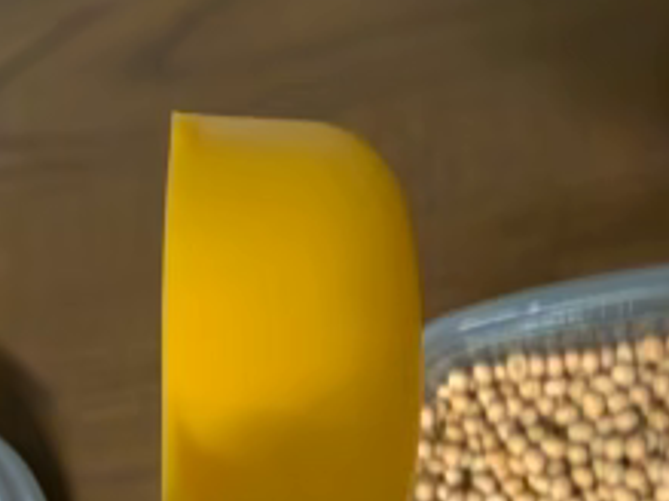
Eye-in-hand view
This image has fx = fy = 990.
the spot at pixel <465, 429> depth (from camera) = 12.4 inches
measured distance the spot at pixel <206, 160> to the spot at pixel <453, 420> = 8.4 inches
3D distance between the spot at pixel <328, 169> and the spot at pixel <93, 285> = 13.0 inches
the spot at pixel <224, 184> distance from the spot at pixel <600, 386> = 8.7 inches
